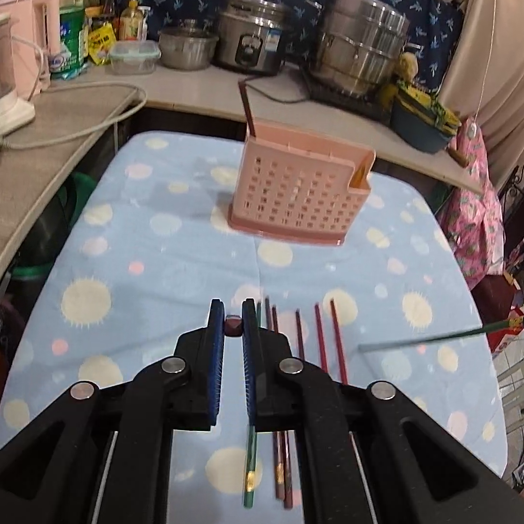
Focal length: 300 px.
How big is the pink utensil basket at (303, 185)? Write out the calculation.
True span ≈ 16.0 cm
Edges: (290, 240), (315, 133)
Apparent span = √((315 − 290)² + (240 − 133)²) = 110 px
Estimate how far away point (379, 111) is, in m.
0.81
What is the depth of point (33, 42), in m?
0.43
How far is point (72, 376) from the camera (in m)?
0.25
